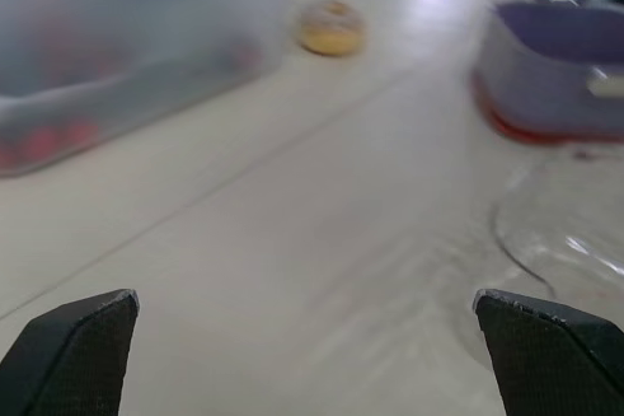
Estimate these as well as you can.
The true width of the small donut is 7.3 centimeters.
